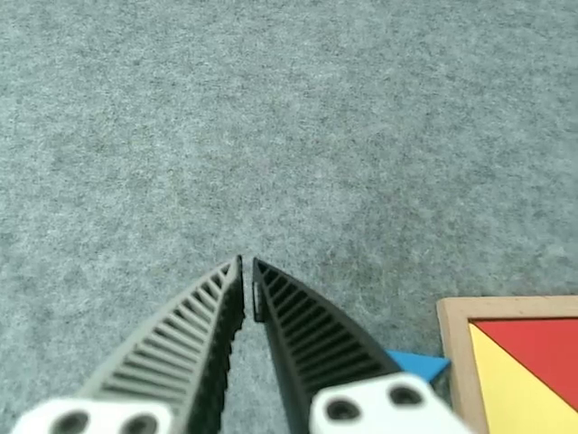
the point at <187, 135> distance from lens - 24.1 cm
the point at <540, 99> depth beyond the point at <258, 403> - 7.9 cm
depth to the point at <310, 193> - 22.6 cm
direct distance the point at <540, 99>–the point at <258, 403> - 24.7 cm
the point at <183, 111> depth from viewpoint - 24.8 cm
the point at <135, 164> depth (from camera) - 23.1 cm
